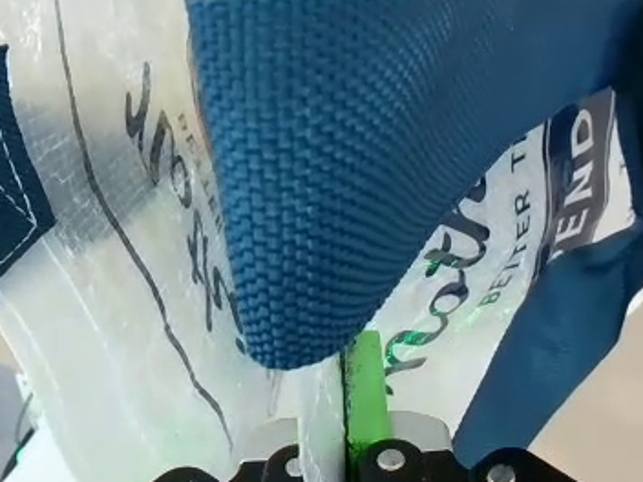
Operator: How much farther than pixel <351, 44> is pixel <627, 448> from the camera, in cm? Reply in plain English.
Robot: By about 34.6 cm.
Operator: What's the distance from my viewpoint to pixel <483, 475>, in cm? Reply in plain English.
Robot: Estimated at 9.7 cm.
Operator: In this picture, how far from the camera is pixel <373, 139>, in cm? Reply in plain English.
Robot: About 8.0 cm from the camera.
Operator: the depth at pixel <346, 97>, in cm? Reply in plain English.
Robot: It's 7.5 cm away.
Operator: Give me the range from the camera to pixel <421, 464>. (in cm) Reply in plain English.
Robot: 10.1 cm, roughly.
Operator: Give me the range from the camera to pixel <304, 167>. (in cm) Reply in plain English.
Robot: It's 7.7 cm away.
